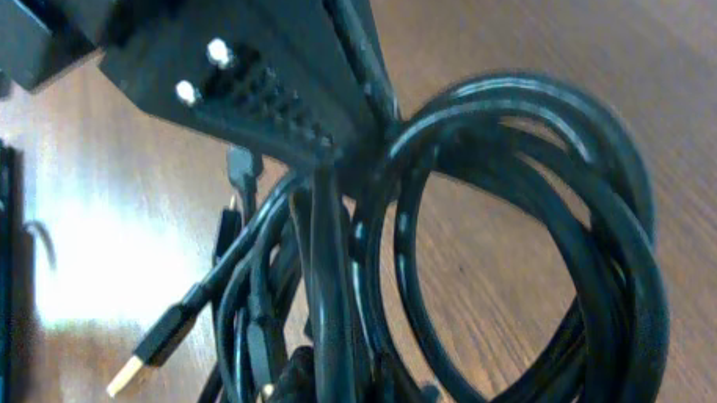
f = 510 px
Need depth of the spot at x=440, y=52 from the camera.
46.2 centimetres
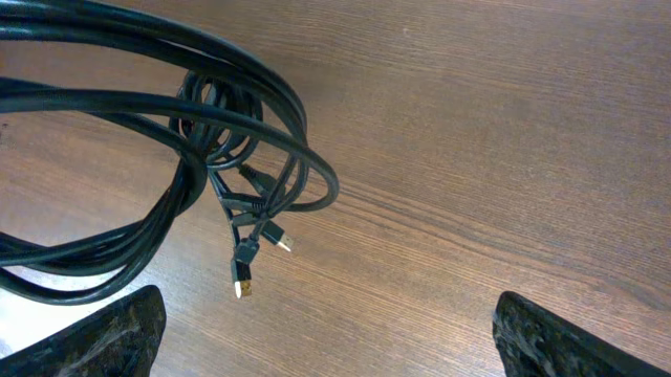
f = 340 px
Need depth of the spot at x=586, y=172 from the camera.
32.6 centimetres
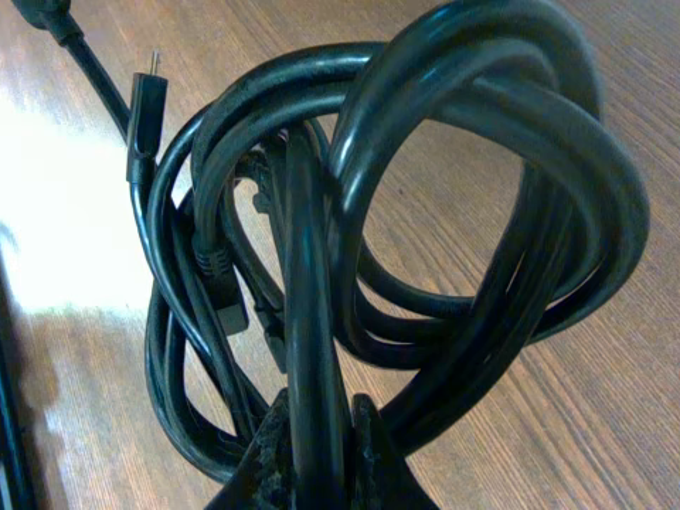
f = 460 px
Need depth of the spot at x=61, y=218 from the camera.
41.8 centimetres
